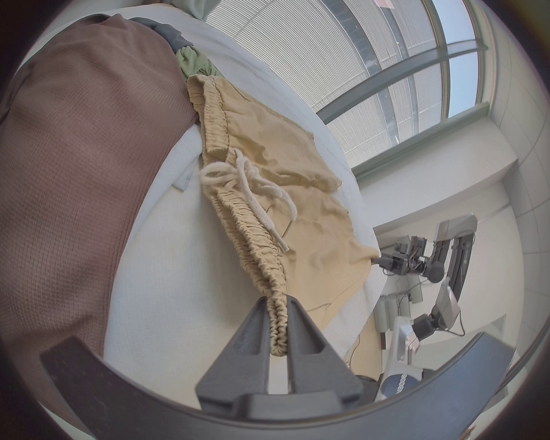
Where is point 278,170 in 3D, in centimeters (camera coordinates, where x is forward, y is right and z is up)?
(21.4, 0.5, 7.5)

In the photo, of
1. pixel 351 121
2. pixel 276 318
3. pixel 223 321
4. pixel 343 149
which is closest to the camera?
pixel 276 318

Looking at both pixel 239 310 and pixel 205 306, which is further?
pixel 239 310

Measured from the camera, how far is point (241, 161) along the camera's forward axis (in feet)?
0.419

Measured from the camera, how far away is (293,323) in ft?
0.206

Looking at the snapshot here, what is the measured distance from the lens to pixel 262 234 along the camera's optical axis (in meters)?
0.101

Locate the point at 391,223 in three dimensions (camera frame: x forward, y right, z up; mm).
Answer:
(1725, 1622, -37)

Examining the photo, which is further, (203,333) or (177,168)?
(177,168)

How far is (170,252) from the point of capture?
10.2cm

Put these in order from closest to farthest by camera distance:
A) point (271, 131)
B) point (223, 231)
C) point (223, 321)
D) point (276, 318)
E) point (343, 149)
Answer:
point (276, 318), point (223, 321), point (223, 231), point (271, 131), point (343, 149)

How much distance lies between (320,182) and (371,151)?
1.904m

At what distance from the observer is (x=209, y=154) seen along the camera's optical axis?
143 millimetres

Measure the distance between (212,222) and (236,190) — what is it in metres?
0.044

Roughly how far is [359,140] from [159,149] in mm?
1960

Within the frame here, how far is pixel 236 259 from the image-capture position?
14.3 cm

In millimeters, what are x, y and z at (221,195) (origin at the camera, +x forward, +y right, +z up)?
(110, -41, 20)

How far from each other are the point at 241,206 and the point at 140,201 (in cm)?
7.5

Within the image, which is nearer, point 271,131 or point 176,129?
point 176,129

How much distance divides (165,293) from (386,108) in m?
1.985

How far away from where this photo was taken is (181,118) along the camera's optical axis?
122mm

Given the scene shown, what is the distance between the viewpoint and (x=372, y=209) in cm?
180.9

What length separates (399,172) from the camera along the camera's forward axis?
1548 mm

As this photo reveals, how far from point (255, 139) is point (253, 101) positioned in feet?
0.491
